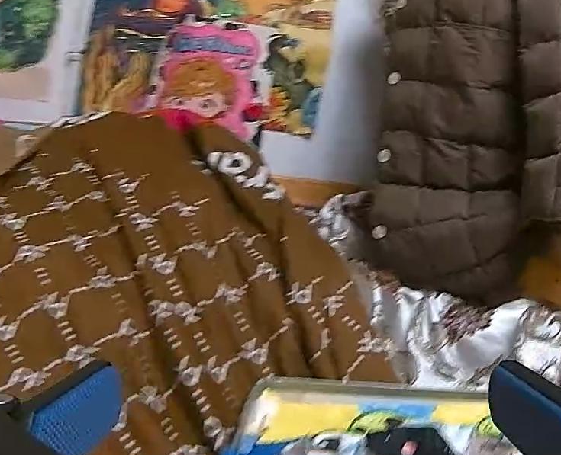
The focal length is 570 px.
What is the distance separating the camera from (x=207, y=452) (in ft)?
1.850

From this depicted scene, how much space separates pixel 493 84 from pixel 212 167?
481 millimetres

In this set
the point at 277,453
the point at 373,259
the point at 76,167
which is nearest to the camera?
the point at 277,453

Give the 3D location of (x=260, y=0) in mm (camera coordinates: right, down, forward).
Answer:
(-47, -500, 1194)

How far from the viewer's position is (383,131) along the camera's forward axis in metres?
1.058

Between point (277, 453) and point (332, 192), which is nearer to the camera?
point (277, 453)

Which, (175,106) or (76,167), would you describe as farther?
(175,106)

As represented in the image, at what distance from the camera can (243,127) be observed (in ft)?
4.129

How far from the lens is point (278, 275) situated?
75.6 centimetres

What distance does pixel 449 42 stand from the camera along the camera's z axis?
3.015 feet

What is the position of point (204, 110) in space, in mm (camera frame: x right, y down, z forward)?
(-166, -256, 1229)

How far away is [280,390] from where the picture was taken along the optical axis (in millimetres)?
665

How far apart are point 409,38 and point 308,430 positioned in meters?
0.714

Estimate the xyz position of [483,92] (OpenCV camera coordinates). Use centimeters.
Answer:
(33.6, -22.5, 89.4)

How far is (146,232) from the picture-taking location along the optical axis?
755mm

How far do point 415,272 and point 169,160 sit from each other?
1.488 feet

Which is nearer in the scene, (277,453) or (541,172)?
(277,453)

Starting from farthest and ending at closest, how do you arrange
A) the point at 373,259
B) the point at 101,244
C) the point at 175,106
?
the point at 175,106 → the point at 373,259 → the point at 101,244

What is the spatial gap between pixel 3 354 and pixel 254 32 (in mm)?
901

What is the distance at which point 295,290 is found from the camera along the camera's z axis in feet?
2.415

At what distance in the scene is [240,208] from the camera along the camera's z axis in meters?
0.852

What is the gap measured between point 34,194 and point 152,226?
7.05 inches

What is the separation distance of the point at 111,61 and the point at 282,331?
75.2cm
